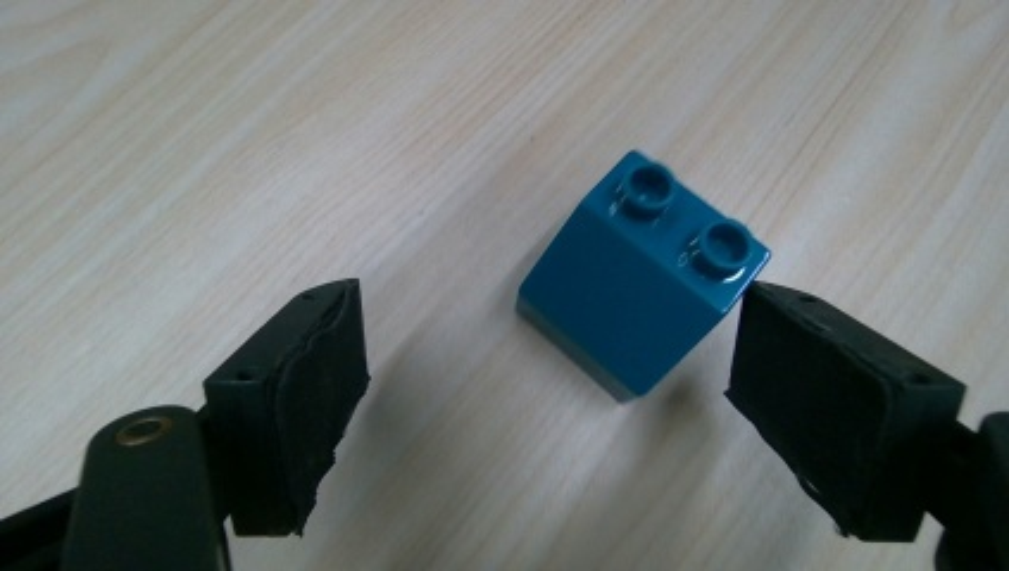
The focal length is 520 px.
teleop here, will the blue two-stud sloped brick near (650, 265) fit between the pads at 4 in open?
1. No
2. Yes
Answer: 2. Yes
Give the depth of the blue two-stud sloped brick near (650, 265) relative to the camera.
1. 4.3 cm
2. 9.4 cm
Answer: 2. 9.4 cm
